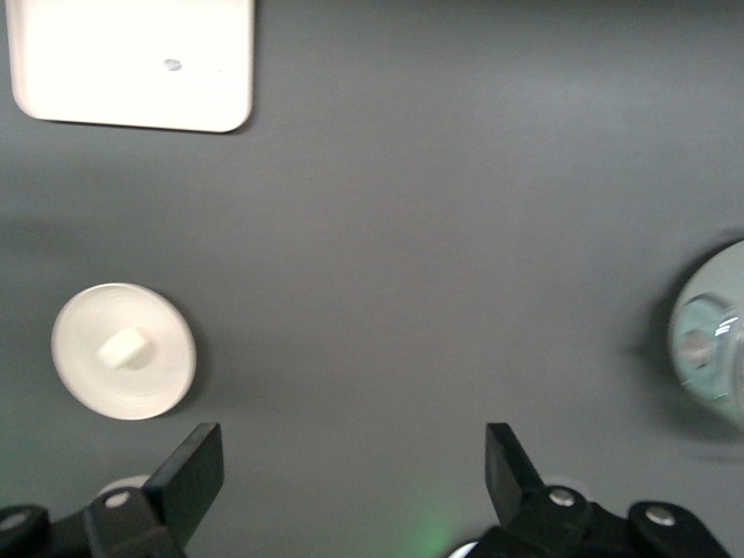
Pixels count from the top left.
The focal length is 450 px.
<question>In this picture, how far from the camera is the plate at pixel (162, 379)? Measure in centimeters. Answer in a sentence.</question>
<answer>Measured from the camera, the plate at pixel (162, 379) is 63.6 centimeters away.</answer>
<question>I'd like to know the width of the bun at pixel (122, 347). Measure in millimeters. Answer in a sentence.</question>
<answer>The bun at pixel (122, 347) has a width of 44 millimeters.</answer>
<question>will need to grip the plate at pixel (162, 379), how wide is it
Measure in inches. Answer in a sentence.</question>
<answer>The breadth of the plate at pixel (162, 379) is about 8.1 inches.</answer>
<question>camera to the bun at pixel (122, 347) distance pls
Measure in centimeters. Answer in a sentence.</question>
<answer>The z-distance from the camera to the bun at pixel (122, 347) is 60.2 centimeters.</answer>
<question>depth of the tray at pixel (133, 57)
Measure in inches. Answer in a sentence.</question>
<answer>From where the picture was taken, the tray at pixel (133, 57) is about 22.4 inches away.</answer>
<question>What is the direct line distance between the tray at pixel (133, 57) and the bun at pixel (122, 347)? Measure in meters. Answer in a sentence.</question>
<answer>In the real scene, the tray at pixel (133, 57) and the bun at pixel (122, 347) are separated by 0.378 meters, point to point.</answer>
